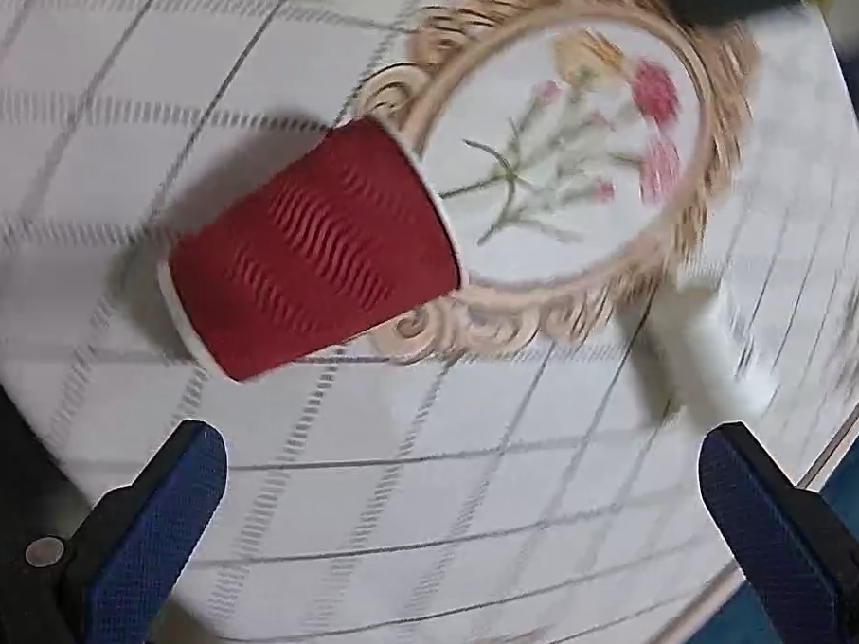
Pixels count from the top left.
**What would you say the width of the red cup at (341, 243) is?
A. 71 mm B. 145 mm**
A

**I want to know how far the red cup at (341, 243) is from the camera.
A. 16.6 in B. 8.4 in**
B

